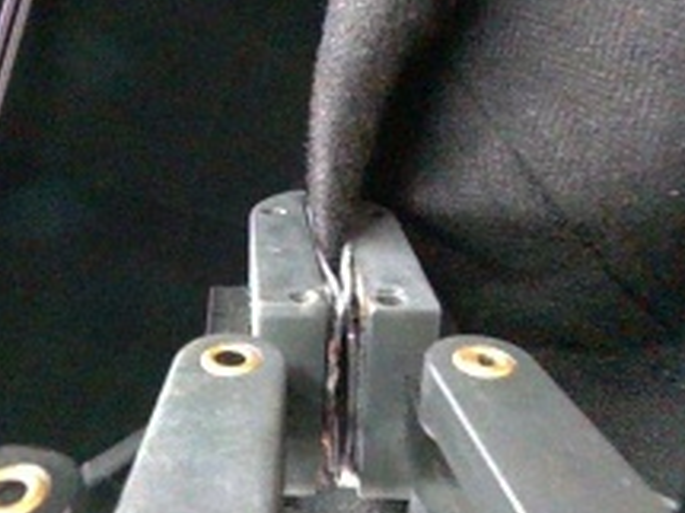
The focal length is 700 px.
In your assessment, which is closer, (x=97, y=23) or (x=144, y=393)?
(x=97, y=23)

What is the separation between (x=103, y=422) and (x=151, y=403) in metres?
0.095

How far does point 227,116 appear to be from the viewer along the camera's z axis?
1180mm

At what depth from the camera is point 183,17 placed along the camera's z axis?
1.099m

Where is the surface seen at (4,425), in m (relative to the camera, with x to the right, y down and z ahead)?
(-0.613, 0.308, 1.212)

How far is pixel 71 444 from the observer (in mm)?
1274

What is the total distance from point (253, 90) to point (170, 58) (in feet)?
0.505

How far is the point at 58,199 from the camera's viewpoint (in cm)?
111.6

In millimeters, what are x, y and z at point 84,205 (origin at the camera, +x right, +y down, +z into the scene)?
(-441, -86, 1135)

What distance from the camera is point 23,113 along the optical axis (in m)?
1.049

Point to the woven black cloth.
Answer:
(638, 93)

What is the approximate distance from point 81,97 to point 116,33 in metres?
0.119

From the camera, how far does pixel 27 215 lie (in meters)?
1.104

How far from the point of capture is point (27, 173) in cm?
108.2

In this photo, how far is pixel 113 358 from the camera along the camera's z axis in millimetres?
1246

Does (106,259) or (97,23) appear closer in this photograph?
(97,23)

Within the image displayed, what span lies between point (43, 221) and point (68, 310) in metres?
0.171
